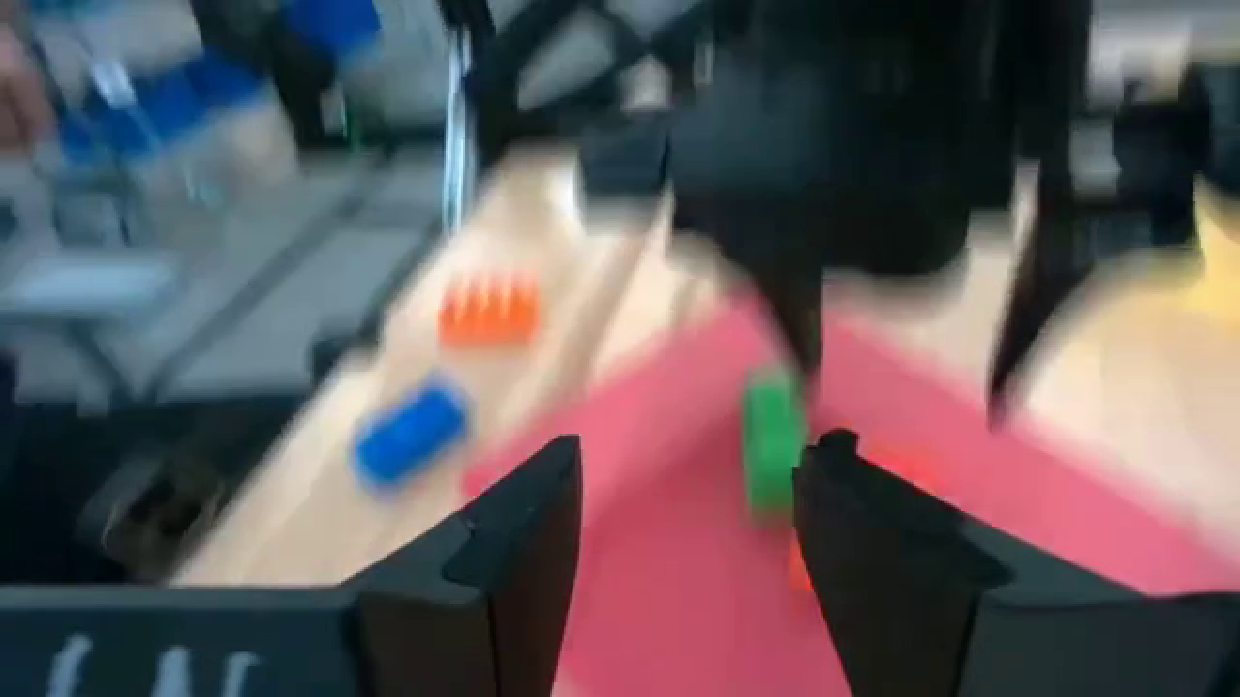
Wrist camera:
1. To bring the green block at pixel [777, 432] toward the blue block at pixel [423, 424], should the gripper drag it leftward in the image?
Yes
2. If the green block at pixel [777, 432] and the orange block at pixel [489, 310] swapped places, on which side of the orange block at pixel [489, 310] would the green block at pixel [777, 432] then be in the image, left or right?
Left
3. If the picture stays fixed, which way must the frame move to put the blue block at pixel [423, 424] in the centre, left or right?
Left
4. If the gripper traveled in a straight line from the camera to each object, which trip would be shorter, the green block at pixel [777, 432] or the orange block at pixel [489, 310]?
The green block
